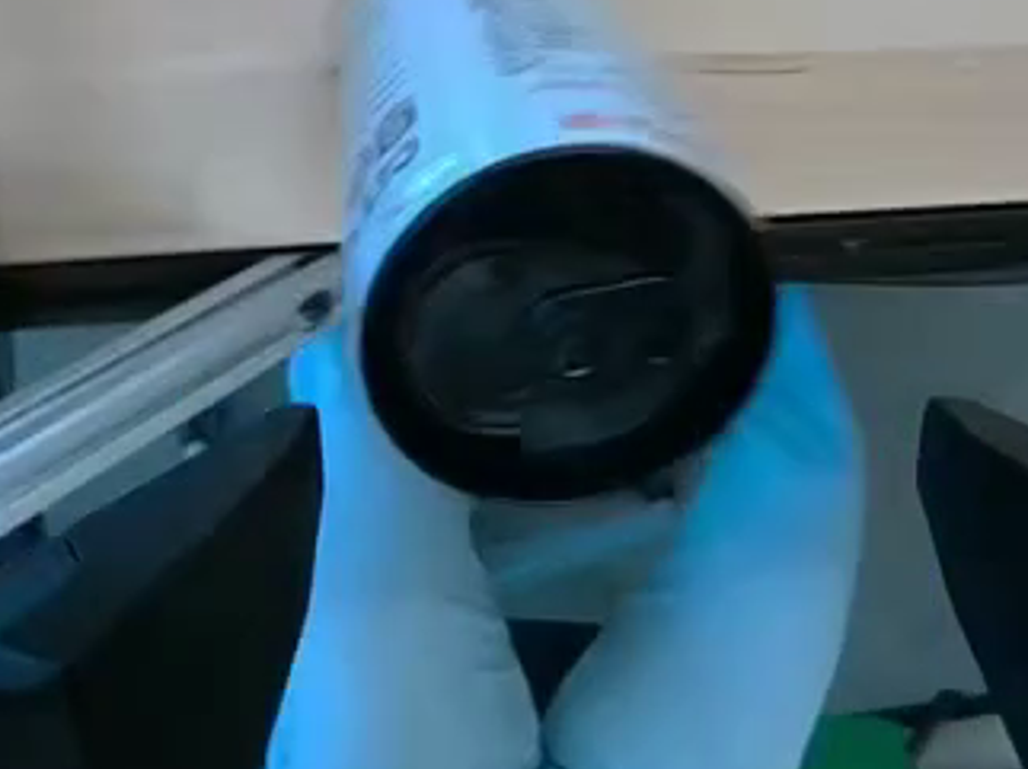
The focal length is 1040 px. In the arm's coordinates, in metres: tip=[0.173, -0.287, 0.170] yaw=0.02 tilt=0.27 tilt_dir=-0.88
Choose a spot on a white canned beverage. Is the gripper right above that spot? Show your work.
White canned beverage: at (560, 288)
Where the gripper would land: (560, 287)
Offset right in the picture ≈ 0.000 m
Offset up in the picture ≈ 0.000 m
Picture right, in the arm's axes = (cos(yaw), sin(yaw)) = (cos(0.02), sin(0.02)) = (1.000, 0.020)
Picture up, in the arm's axes = (-sin(yaw), cos(yaw)) = (-0.020, 1.000)
Move = offset right * picture right + offset up * picture up = 0.000 * (1.000, 0.020) + 0.000 * (-0.020, 1.000) = (0.000, 0.000) m
New position = tip + move = (0.173, -0.287) + (0.000, 0.000) = (0.173, -0.287) m
Distance to move = sqrt(0.000^2 + 0.000^2) = 0.000 m
Lined up (within 0.02 m)? 0.000 < 0.02, so yes
